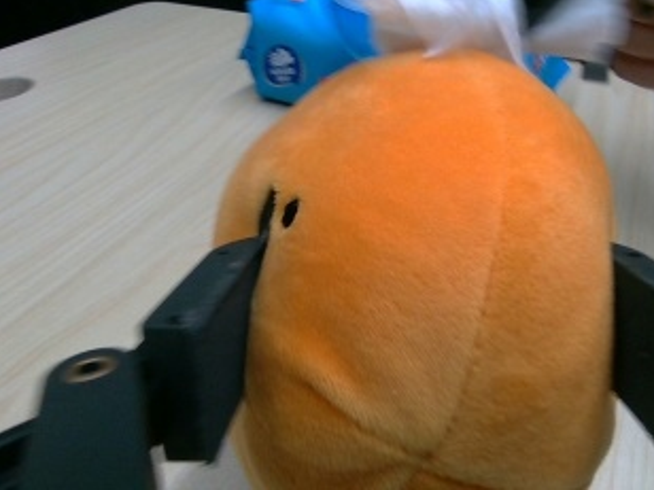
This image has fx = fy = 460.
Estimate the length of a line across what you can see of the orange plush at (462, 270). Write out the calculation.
Real span ~ 6.1 cm
Edges: (262, 270), (610, 270)
Span in the image = 610 - 262 = 348 px
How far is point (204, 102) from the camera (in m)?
0.34
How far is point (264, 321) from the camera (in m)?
0.08
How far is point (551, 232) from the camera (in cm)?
7.3
